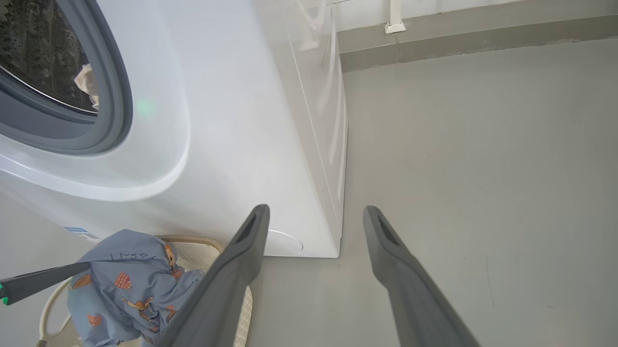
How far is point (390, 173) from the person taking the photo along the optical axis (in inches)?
19.58

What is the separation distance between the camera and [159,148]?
0.26 meters

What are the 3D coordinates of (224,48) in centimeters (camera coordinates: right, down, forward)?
(-5.3, -8.0, 15.0)

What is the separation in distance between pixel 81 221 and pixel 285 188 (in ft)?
1.46

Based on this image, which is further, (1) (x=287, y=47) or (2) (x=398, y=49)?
(2) (x=398, y=49)

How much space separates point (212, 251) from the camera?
1.178 ft

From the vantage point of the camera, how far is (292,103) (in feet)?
0.60

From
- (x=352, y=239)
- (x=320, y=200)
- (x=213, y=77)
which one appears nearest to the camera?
(x=213, y=77)

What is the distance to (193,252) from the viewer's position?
0.38 m

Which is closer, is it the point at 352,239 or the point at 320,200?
the point at 320,200

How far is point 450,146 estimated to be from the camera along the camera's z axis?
1.652 feet

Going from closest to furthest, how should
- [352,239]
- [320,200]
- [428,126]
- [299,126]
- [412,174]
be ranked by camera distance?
[299,126] < [320,200] < [352,239] < [412,174] < [428,126]

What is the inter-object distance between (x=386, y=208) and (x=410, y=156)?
14.1 centimetres

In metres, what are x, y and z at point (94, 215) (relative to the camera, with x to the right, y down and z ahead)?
(-0.370, 0.073, 0.399)

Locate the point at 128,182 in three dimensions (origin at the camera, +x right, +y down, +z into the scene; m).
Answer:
(-0.251, 0.013, 0.327)

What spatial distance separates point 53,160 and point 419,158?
2.050 feet

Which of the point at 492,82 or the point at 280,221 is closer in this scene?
the point at 280,221

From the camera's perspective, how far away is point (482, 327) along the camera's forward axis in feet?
0.98

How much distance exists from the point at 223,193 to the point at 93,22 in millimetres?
189

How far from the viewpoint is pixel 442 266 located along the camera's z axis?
0.36 meters

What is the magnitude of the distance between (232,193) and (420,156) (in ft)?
1.32

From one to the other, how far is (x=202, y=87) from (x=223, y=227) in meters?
0.23

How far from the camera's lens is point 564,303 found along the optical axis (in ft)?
0.94
